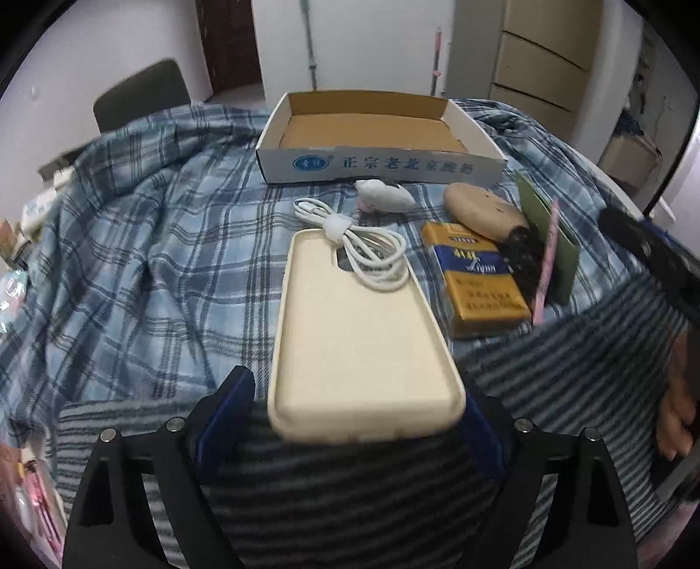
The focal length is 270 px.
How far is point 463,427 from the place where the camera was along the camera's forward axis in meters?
0.085

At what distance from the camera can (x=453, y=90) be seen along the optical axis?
100.4cm

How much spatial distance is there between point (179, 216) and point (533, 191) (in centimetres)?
30.8

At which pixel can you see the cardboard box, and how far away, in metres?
(376, 136), 0.289 metres

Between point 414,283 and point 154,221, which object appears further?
point 154,221

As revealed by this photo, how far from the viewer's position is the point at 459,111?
28.3cm

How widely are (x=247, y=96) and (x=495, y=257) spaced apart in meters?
3.882

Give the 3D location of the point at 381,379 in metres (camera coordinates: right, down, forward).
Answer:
(0.012, 0.032, 0.098)

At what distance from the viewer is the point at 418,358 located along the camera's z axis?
106mm

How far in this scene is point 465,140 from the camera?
283mm

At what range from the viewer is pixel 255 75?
2.609m

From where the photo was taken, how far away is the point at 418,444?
105 mm

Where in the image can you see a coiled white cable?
(363, 245)

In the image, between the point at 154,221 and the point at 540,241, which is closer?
the point at 540,241

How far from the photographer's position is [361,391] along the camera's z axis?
9.5cm

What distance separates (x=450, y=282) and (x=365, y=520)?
135 millimetres

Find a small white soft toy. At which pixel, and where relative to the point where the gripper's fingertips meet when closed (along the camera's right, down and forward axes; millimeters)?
[385, 197], offset (26, -106, 54)

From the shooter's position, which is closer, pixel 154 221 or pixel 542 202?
pixel 542 202

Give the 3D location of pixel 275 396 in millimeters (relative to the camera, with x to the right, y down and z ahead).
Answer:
(-26, 36, 89)

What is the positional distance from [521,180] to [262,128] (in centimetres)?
31.1

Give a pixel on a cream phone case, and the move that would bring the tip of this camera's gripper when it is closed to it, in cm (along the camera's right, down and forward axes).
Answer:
(359, 337), offset (0.4, -1.6, -1.4)
